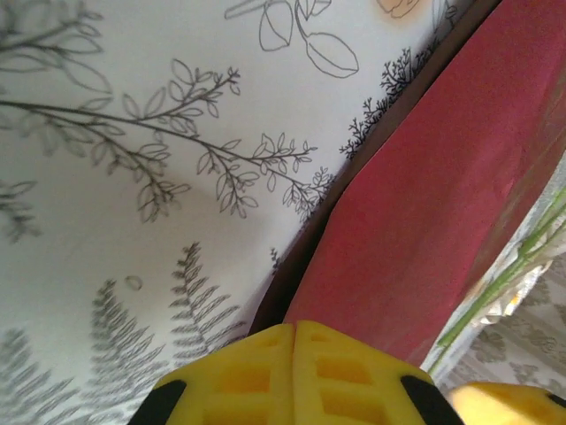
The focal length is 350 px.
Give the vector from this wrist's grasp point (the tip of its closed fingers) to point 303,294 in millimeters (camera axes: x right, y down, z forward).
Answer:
(5, -5, 29)

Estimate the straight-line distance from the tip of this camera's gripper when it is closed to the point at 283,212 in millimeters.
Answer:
35

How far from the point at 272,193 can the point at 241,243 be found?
16 millimetres

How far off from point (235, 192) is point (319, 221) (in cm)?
3.8

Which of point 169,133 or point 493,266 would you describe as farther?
point 493,266

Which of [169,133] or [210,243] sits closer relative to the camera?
[169,133]

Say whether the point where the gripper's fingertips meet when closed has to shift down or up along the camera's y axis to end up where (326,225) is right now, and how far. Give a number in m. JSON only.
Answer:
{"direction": "up", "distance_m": 0.030}

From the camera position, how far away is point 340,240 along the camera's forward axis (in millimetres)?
120

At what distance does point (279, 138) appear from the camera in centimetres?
8.4

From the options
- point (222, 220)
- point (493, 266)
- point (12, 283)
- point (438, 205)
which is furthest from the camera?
point (493, 266)

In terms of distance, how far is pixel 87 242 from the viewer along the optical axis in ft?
0.21

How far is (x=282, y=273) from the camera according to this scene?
11.4 centimetres

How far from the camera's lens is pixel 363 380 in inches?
2.71

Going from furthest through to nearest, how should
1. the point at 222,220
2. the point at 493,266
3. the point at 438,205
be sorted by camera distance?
the point at 493,266 → the point at 438,205 → the point at 222,220

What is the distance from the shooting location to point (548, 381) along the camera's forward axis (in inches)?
24.57

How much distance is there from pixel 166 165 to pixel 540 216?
468mm

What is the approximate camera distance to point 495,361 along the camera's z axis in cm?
67.7

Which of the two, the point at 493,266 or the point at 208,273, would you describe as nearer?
the point at 208,273

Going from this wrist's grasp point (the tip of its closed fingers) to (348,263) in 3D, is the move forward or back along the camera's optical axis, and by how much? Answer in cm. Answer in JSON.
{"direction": "forward", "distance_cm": 3.4}

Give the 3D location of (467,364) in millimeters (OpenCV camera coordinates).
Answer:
(374, 312, 703)

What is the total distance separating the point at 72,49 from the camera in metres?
0.05

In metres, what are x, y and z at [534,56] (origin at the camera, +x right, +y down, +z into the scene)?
(0.105, -0.066, 0.144)

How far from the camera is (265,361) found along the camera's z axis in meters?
0.07

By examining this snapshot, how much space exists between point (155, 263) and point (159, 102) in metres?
0.04

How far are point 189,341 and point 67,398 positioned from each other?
0.03m

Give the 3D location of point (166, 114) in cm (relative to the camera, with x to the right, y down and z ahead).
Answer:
(-2.2, -1.8, 6.3)

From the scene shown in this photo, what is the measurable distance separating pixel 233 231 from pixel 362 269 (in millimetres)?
66
